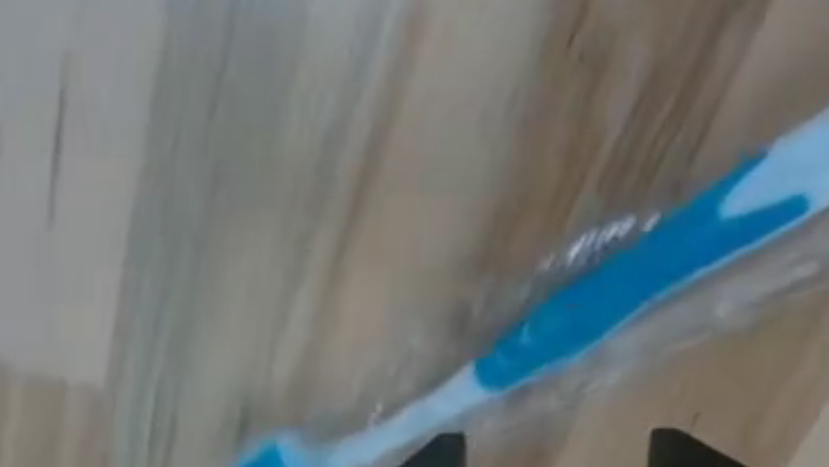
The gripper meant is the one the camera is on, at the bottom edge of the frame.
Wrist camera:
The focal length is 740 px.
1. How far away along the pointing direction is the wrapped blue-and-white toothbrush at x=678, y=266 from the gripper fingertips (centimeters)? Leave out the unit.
2
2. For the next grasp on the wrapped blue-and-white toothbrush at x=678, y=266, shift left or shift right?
right
